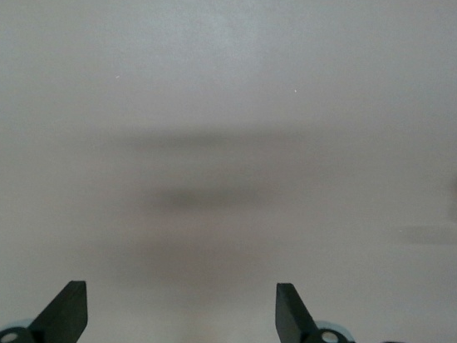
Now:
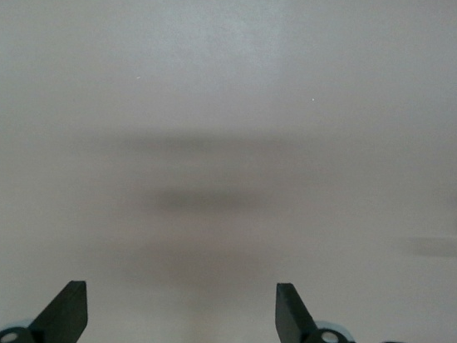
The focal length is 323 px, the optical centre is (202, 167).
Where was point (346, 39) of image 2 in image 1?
[325, 28]
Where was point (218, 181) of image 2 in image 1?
[204, 178]
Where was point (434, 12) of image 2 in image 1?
out of view
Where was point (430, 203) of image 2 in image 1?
[421, 191]
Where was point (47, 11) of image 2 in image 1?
[22, 13]
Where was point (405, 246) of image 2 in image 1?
[398, 236]
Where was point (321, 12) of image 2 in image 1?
[298, 1]
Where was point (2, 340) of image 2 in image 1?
on the gripper
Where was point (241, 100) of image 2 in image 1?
[222, 95]
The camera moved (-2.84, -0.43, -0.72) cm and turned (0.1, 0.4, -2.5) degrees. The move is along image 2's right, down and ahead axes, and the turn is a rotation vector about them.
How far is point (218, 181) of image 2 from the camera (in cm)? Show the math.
Same point in image 1: (204, 178)
Lens distortion: small
Corrected for the turn = (204, 178) rotated by (-0.1, -0.4, 2.5) degrees = (201, 179)
Parallax in x = 201 - 218 = -17 px
Pixels from centre = 201 - 202 = -1 px
Depth = (focal length * move right - pixels from centre * move ahead) / parallax = (323 * (-2.84) - (-1) * (-0.72)) / (-17) = (-917.32 - 0.72) / (-17) = -918.04 / (-17) = 54.0 cm
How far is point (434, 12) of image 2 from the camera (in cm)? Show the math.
Same point in image 1: out of view, so can't triangulate
Depth by eye ~ 46.1 cm
